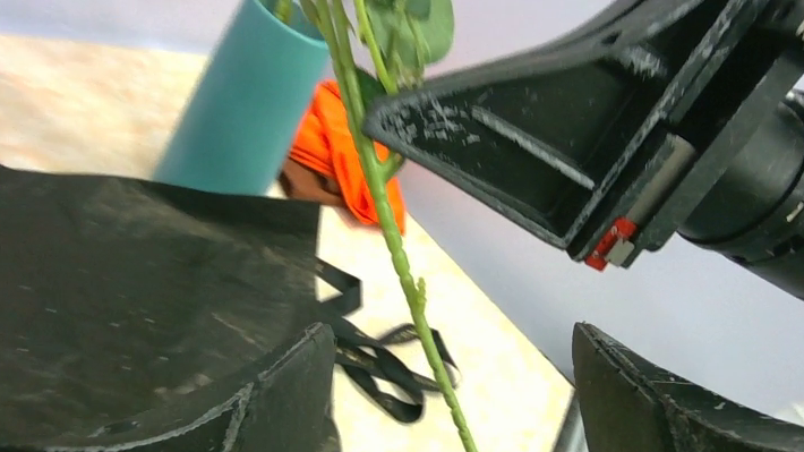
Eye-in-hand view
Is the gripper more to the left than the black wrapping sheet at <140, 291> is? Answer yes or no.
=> No
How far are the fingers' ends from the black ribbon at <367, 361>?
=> 35 centimeters
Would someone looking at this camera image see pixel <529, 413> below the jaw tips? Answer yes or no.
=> Yes
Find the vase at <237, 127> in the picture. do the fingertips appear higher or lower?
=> Lower
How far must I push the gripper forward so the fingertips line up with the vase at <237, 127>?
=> 27 centimeters
